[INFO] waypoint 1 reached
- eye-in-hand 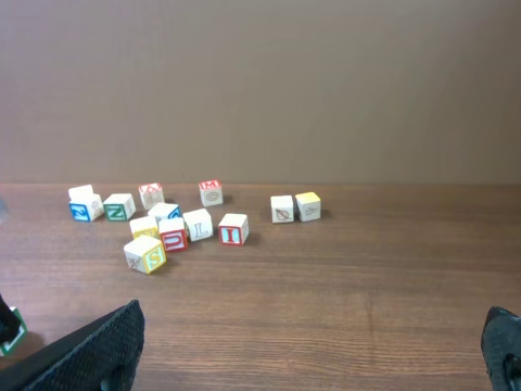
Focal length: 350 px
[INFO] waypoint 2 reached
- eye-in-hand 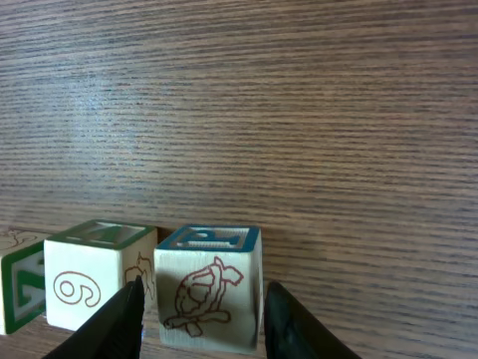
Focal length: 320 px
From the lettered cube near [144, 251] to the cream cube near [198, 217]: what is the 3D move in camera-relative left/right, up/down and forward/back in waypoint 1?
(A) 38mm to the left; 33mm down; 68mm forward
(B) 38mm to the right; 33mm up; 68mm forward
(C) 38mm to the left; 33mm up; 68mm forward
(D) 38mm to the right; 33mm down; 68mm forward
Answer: B
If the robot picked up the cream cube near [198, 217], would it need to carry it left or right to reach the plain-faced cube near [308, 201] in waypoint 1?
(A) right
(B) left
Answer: A
